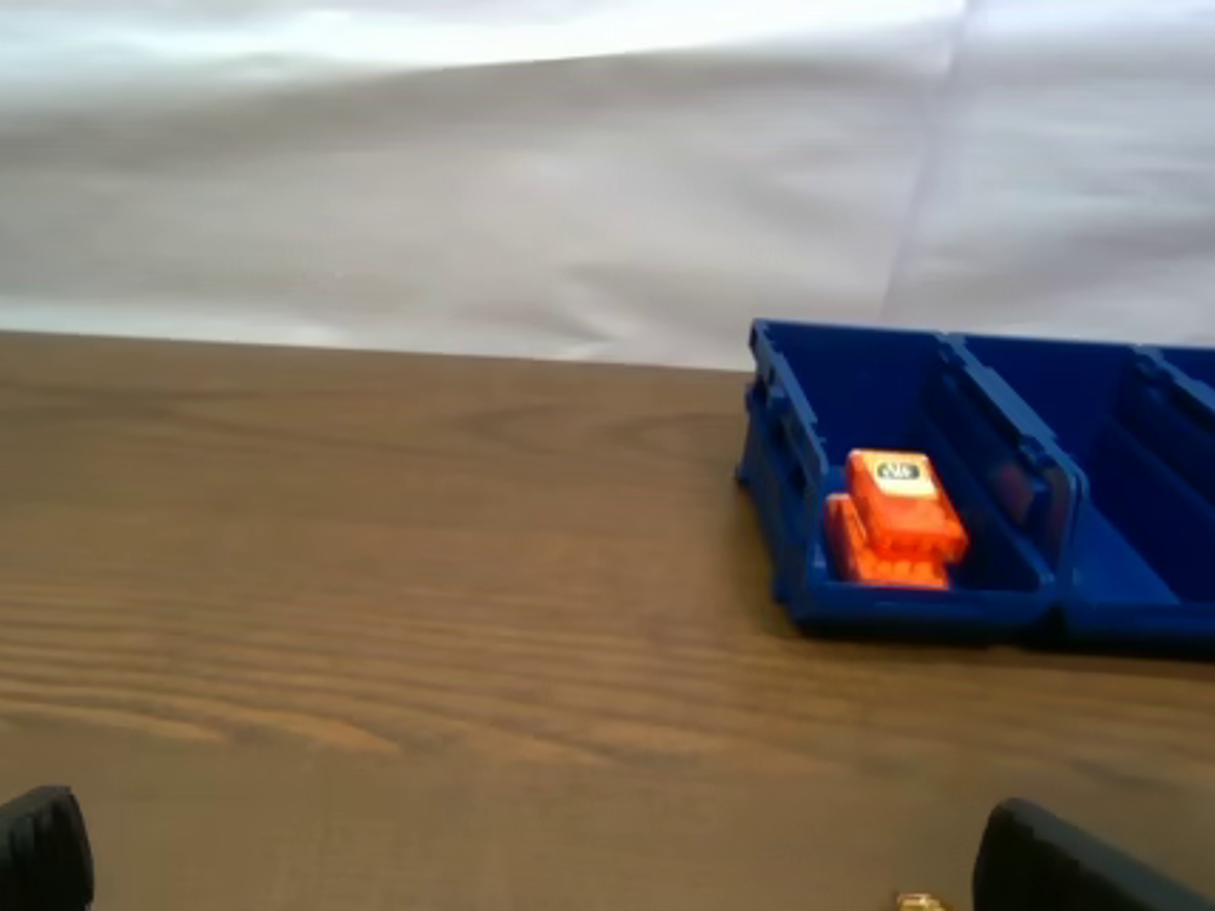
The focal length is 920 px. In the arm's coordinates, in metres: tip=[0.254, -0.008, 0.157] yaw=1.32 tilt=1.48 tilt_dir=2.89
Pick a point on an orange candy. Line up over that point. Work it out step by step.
Orange candy: at (901, 517)
Going straight down, the gripper lands: below the image
Offset right in the image ≈ 0.162 m
Offset up in the image ≈ 0.272 m
Image right, in the arm's axes = (cos(yaw), sin(yaw)) = (cos(1.32), sin(1.32)) = (0.248, 0.969)
Image up, in the arm's axes = (-sin(yaw), cos(yaw)) = (-0.969, 0.248)
Move = offset right × image right + offset up × image up = 0.162 × (0.248, 0.969) + 0.272 × (-0.969, 0.248) = (-0.223, 0.224) m
Goal = tip + move = (0.254, -0.008) + (-0.223, 0.224) = (0.031, 0.216) m
Distance to move = √((-0.223)² + 0.224²) = 0.316 m
Lined up to begin with (within 0.02 m)? 0.316 ≥ 0.02, so no
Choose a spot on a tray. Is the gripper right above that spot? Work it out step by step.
Tray: at (904, 603)
Going straight down, the gripper lands: below the image
Offset right in the image ≈ 0.156 m
Offset up in the image ≈ 0.236 m
Image right, in the arm's axes = (cos(yaw), sin(yaw)) = (cos(1.32), sin(1.32)) = (0.248, 0.969)
Image up, in the arm's axes = (-sin(yaw), cos(yaw)) = (-0.969, 0.248)
Move = offset right × image right + offset up × image up = 0.156 × (0.248, 0.969) + 0.236 × (-0.969, 0.248) = (-0.190, 0.210) m
Goal = tip + move = (0.254, -0.008) + (-0.190, 0.210) = (0.064, 0.202) m
Distance to move = √((-0.190)² + 0.210²) = 0.283 m
Lined up (within 0.02 m)? 0.283 ≥ 0.02, so no
